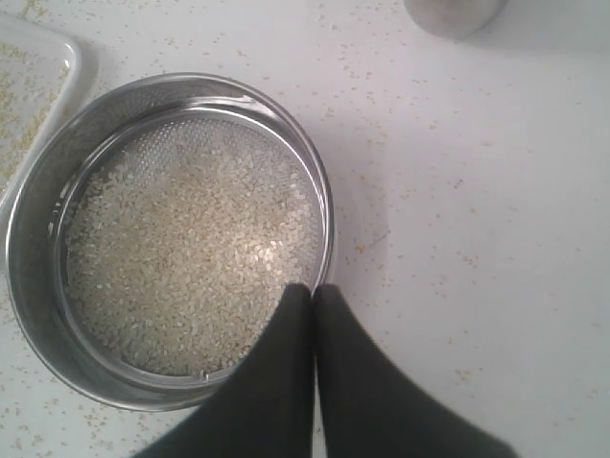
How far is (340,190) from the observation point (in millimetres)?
335

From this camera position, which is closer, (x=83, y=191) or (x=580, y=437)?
(x=580, y=437)

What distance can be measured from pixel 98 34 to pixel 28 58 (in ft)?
0.190

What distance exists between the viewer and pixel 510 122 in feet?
1.095

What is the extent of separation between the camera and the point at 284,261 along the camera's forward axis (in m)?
0.325

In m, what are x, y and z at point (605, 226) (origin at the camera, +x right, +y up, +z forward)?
(0.194, 0.002, 0.309)

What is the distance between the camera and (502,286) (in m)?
0.307

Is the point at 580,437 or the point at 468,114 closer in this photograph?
the point at 580,437

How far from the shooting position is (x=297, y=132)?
301mm

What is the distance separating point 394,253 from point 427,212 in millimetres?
36

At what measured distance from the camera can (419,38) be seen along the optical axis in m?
0.358

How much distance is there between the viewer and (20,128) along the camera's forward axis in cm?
36.5

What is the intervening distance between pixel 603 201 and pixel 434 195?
107 mm

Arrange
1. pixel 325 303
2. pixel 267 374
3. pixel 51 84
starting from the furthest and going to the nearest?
pixel 51 84
pixel 325 303
pixel 267 374

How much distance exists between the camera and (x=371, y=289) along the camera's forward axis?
1.034 ft

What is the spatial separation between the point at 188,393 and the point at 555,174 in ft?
0.907

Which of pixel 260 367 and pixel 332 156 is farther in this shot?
pixel 332 156

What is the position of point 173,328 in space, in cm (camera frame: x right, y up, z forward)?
(-8.8, -6.7, 32.1)

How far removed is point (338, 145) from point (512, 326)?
0.167 meters

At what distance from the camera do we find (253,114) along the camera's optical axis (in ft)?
1.104

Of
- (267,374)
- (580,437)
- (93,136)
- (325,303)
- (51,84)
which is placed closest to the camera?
(267,374)

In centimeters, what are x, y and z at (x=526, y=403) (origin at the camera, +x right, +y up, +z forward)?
(13.2, -10.4, 28.9)

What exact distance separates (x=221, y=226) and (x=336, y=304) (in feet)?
0.793
